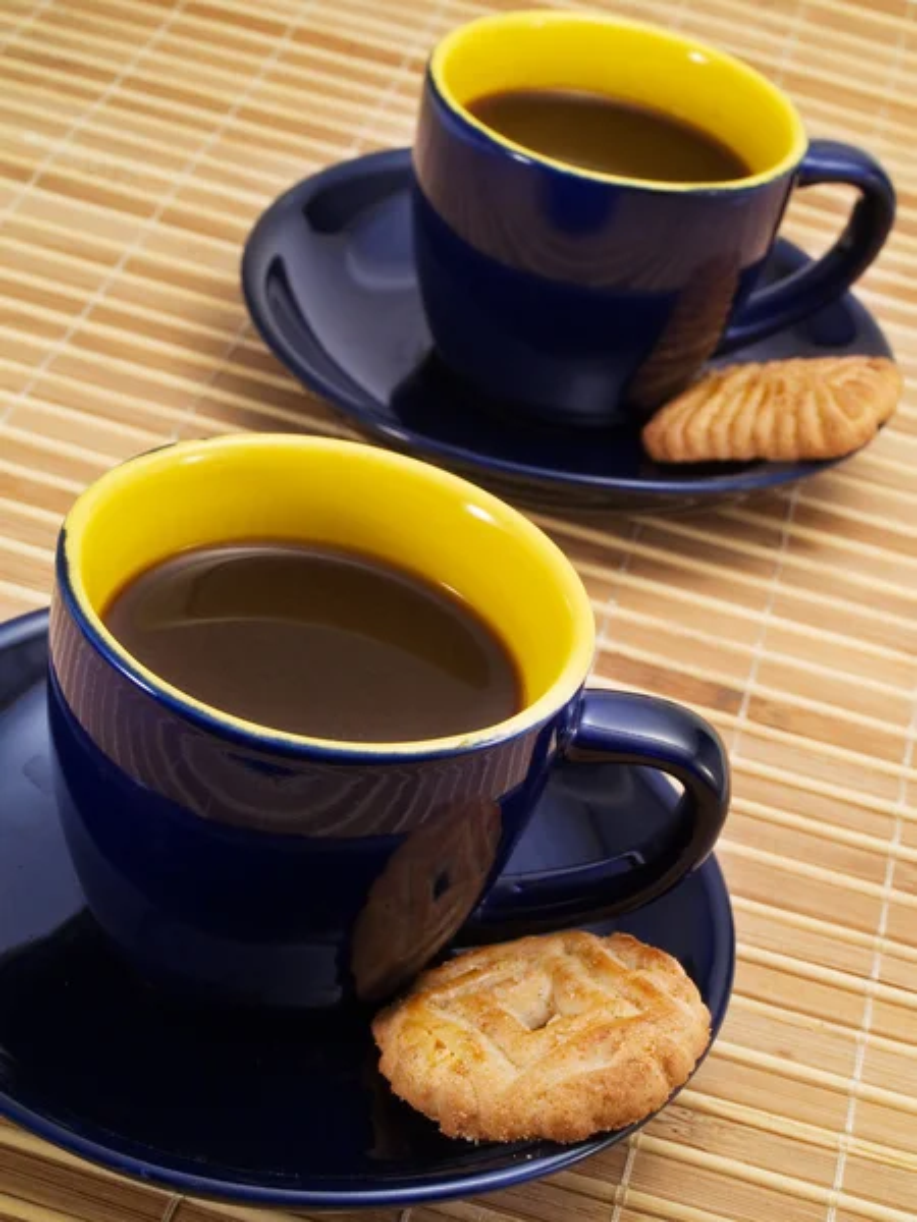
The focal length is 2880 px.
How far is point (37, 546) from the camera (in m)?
0.55
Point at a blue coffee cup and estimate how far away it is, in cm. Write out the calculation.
Location: (337, 813)
Edge pixels: (49, 679), (716, 838)
Apparent size = √((716 - 49)² + (838 - 679)²) = 686 px
Real size ≈ 10.4 cm
Distance from the camera = focal length · real size / apparent size = 2880 · 10.4 / 686 = 43.7 cm
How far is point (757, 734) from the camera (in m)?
0.55
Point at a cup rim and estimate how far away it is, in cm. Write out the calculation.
Location: (298, 740)
Edge pixels: (58, 557), (591, 654)
Apparent size = √((591 - 58)² + (654 - 557)²) = 542 px
Real size ≈ 8.0 cm
Distance from the camera = focal length · real size / apparent size = 2880 · 8.0 / 542 = 42.5 cm
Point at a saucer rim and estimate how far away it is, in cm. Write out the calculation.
Location: (461, 455)
Edge pixels: (241, 265), (816, 473)
Apparent size = √((816 - 241)² + (473 - 265)²) = 611 px
Real size ≈ 12.4 cm
Distance from the camera = focal length · real size / apparent size = 2880 · 12.4 / 611 = 58.4 cm
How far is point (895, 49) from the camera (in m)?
0.82
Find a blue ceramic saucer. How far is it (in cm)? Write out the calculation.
Location: (414, 400)
Edge pixels: (243, 271), (812, 473)
Apparent size = √((812 - 243)² + (473 - 271)²) = 604 px
Real size ≈ 12.9 cm
Distance from the camera = focal length · real size / apparent size = 2880 · 12.9 / 604 = 61.5 cm
